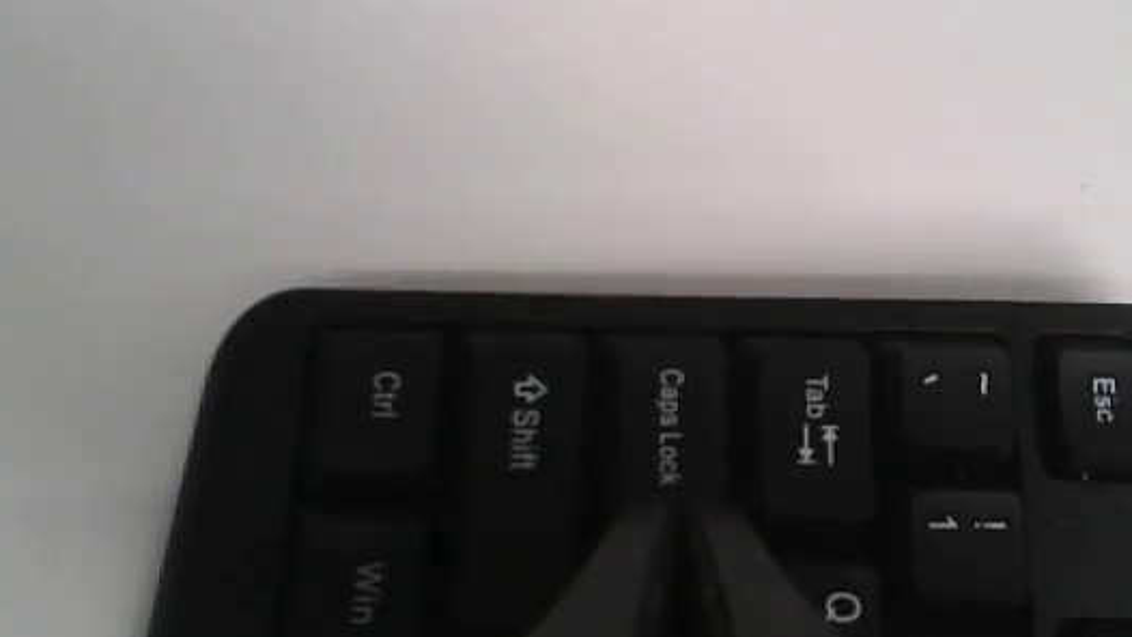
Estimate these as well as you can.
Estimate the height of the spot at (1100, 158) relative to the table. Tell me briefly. Its height is 0 millimeters.
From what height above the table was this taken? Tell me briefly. It's 156 millimeters up.
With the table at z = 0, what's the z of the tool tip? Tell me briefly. The tips are 32 millimeters up.
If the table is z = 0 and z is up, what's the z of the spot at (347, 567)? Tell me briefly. Its height is 19 millimeters.
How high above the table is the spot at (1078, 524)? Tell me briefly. Its height is 20 millimeters.
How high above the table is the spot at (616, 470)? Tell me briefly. Its height is 20 millimeters.
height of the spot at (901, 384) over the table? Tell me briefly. Its height is 22 millimeters.
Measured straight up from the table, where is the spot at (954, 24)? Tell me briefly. Its height is 0 millimeters.
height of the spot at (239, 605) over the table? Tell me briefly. It's 16 millimeters up.
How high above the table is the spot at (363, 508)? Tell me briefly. Its height is 18 millimeters.
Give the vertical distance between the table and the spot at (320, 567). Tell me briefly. Its height is 19 millimeters.
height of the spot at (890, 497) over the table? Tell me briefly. Its height is 21 millimeters.
